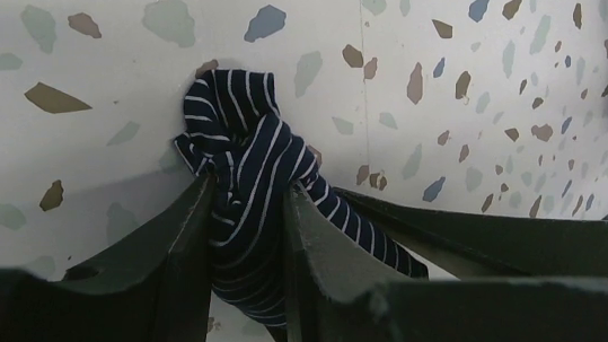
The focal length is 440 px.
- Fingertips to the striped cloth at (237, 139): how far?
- Approx. 19 mm.
